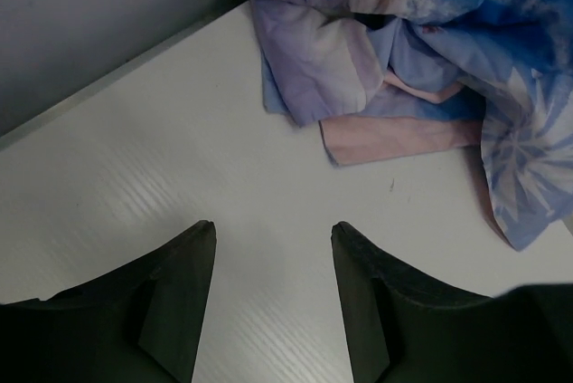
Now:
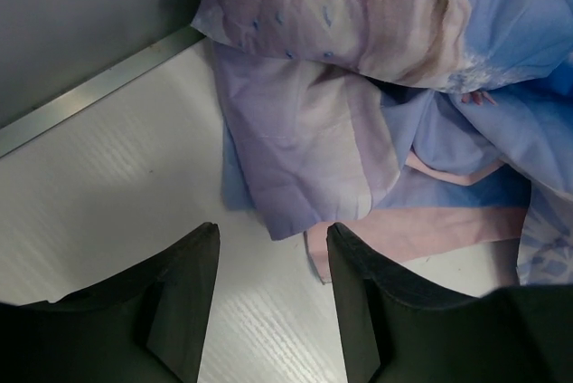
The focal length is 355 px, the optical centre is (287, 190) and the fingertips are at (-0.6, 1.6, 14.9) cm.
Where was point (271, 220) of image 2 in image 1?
[298, 113]
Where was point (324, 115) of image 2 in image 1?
[329, 44]
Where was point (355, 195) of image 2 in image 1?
[354, 93]
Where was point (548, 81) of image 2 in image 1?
[481, 16]
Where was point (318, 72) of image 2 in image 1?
[323, 20]
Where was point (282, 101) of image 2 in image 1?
[301, 34]
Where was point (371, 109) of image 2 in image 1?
[360, 37]
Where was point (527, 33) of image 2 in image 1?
out of view
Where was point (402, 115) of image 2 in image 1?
[381, 35]
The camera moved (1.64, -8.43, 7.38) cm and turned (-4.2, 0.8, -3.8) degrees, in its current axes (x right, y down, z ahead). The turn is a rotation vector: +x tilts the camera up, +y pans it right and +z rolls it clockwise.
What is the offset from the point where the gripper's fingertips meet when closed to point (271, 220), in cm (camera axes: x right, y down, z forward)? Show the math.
Match in image 1: (298, 113)
Lens distortion: small
Corrected for the turn = (298, 113) rotated by (4.2, -0.8, 3.8) degrees = (299, 86)
Parallax in y = 86 − 220 = -134 px
Pixels from centre = 86 − 190 = -104 px
Depth = (focal length × move down − pixels from centre × move ahead) / parallax = (355 × (-8.43) − (-104) × 7.38) / (-134) = (-2992.65 − (-767.52)) / (-134) = -2225.13 / (-134) = 16.6 cm
Right of the camera = (x − centre x) × depth / focal length = (271 − 287) × 16.6 / 355 = -0.7 cm
Down from the camera = (y − centre y) × depth / focal length = (220 − 190) × 16.6 / 355 = 1.4 cm
From the fingertips = (right, down, depth) − fingertips = (-0.7, 1.4, 16.6) − (-0.6, 1.6, 14.9) = (-0.1, -0.2, 1.7) cm
If I closed now, would that point be between the fingertips? maybe
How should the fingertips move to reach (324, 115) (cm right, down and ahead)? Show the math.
Match in image 1: (329, 44)
Lens distortion: small
Corrected for the turn = (329, 44) rotated by (4.2, -0.8, 3.8) degrees = (336, 16)
Parallax in y = 16 − 115 = -99 px
Pixels from centre = 16 − 190 = -174 px
Depth = (focal length × move down − pixels from centre × move ahead) / parallax = (355 × (-8.43) − (-174) × 7.38) / (-99) = (-2992.65 − (-1284.12)) / (-99) = -1708.53 / (-99) = 17.3 cm
Right of the camera = (x − centre x) × depth / focal length = (324 − 287) × 17.3 / 355 = 1.8 cm
Down from the camera = (y − centre y) × depth / focal length = (115 − 190) × 17.3 / 355 = -3.7 cm
From the fingertips = (right, down, depth) − fingertips = (1.8, -3.7, 17.3) − (-0.6, 1.6, 14.9) = (2.4, -5.3, 2.4) cm
If I closed now, would that point be between the fingertips? no
